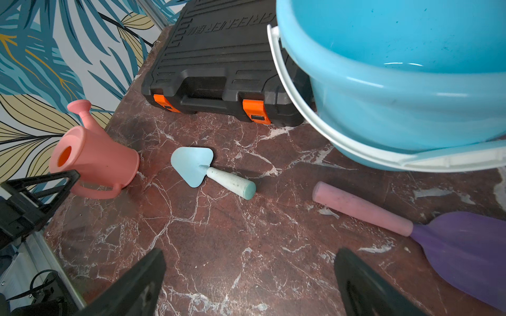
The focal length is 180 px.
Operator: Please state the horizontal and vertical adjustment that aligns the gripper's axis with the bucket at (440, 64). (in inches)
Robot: The sideways and vertical offset from the gripper's axis to the bucket at (440, 64) is 9.5 in right and 3.3 in up.
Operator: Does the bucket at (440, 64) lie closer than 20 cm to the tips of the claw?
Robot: No
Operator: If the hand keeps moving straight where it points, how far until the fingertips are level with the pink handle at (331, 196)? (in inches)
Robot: Still 4.3 in.
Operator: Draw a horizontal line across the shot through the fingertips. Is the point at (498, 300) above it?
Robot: No.
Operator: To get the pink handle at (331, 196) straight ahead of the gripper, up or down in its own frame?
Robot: In gripper coordinates, pointing straight at the pink handle at (331, 196) requires the gripper to move down.
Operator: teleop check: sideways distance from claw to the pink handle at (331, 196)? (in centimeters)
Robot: 9.8 cm right to line up with the pink handle at (331, 196).
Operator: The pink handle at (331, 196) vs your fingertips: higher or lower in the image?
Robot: The pink handle at (331, 196) is higher in the image.
